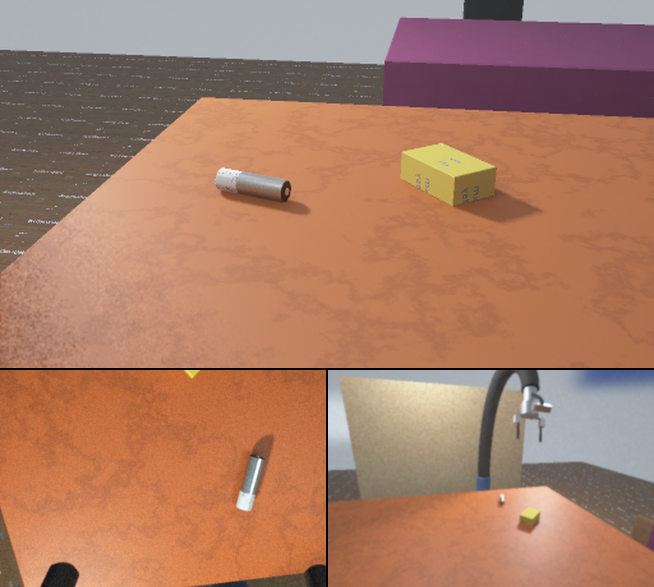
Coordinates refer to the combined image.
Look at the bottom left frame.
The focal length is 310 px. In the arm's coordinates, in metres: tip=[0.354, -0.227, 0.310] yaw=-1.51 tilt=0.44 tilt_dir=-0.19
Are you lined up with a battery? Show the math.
Battery: at (250, 482)
Where the gripper would land: (181, 450)
Gap right in the picture ≈ 0.086 m
Gap up in the picture ≈ -0.040 m
Picture right, in the arm's axes = (cos(yaw), sin(yaw)) = (cos(-1.51), sin(-1.51)) = (0.061, -0.998)
Picture up, in the arm's axes = (-sin(yaw), cos(yaw)) = (0.998, 0.061)
Move = gap right × picture right + gap up × picture up = 0.086 × (0.061, -0.998) + (-0.040) × (0.998, 0.061) = (-0.035, -0.088) m
Goal = tip + move = (0.354, -0.227) + (-0.035, -0.088) = (0.319, -0.315) m
Length of the move = √((-0.035)² + (-0.088)²) = 0.095 m
Lined up (within 0.02 m)? 0.095 ≥ 0.02, so no
